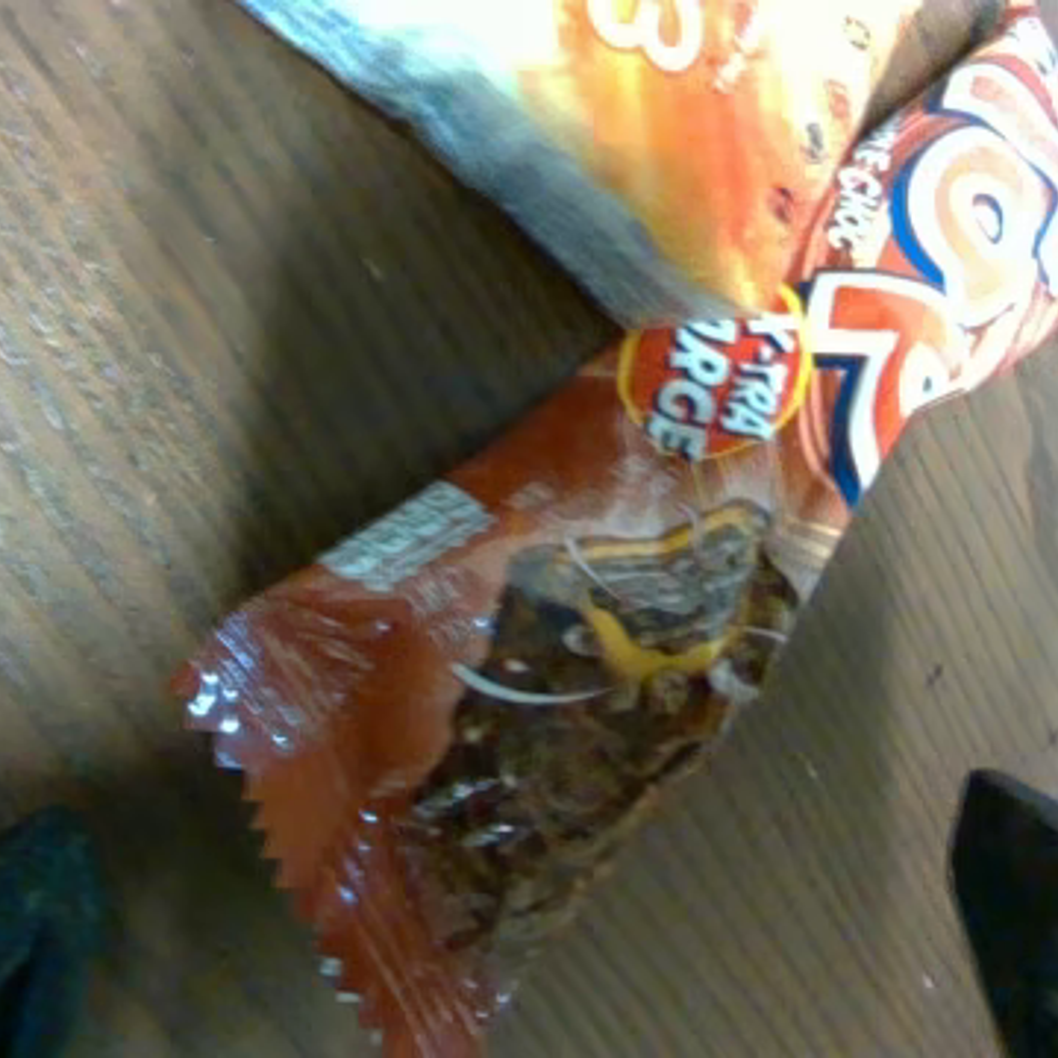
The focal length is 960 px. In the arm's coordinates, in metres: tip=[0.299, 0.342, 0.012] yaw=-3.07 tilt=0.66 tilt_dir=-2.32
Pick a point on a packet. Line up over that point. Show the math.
Packet: at (462, 695)
Where the gripper would land: (489, 875)
Gap right in the picture ≈ -0.005 m
Gap up in the picture ≈ 0.019 m
Picture right, in the arm's axes = (cos(yaw), sin(yaw)) = (cos(-3.07), sin(-3.07)) = (-0.997, -0.072)
Picture up, in the arm's axes = (-sin(yaw), cos(yaw)) = (0.072, -0.997)
Move = gap right × picture right + gap up × picture up = -0.005 × (-0.997, -0.072) + 0.019 × (0.072, -0.997) = (0.006, -0.019) m
Goal = tip + move = (0.299, 0.342) + (0.006, -0.019) = (0.305, 0.323) m
Distance to move = √(0.006² + (-0.019)²) = 0.01992 m
Lined up already (within 0.02 m)? 0.01992 < 0.02, so yes
